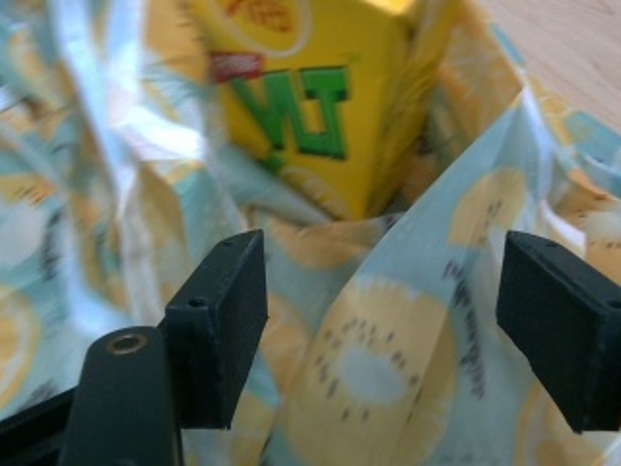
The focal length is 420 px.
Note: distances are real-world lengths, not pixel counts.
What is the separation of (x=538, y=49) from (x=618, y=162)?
0.302 ft

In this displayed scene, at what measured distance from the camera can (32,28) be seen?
0.198 m

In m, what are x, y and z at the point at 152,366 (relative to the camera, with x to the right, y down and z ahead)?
(-0.022, 0.019, 0.062)

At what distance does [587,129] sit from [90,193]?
21.9 cm

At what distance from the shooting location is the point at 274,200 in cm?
17.3

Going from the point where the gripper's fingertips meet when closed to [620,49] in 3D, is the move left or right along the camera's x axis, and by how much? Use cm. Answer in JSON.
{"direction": "right", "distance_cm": 15.9}

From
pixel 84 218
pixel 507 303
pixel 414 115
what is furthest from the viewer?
pixel 84 218

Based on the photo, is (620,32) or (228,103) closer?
(228,103)

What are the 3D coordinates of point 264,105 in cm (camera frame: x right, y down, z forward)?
(-1.4, -4.1, 13.9)

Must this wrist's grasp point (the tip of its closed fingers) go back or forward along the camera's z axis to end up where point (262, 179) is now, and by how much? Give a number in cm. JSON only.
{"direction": "forward", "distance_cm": 6.2}

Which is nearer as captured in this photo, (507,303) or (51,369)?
(507,303)

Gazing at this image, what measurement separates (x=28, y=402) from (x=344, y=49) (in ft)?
0.515

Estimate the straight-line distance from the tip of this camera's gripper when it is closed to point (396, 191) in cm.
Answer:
6.9

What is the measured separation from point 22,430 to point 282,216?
0.395ft

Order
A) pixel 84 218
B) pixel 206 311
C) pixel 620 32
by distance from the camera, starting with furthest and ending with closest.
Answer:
pixel 620 32 → pixel 84 218 → pixel 206 311

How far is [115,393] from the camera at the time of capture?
5.8 cm

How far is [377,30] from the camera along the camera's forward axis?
90mm

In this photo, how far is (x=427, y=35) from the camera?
0.340ft

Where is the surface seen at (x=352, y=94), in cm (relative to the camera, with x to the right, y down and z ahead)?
(1.1, -3.7, 11.0)

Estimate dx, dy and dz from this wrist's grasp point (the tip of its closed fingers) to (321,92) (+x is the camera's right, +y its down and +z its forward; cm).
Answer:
(-1.5, -4.5, 0.5)

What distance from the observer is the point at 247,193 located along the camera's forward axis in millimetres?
174

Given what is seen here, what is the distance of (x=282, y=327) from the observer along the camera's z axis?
157 millimetres

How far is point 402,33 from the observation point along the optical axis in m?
0.091

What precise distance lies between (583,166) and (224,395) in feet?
0.574

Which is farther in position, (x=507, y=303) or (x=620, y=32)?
(x=620, y=32)

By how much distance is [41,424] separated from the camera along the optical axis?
6.6cm
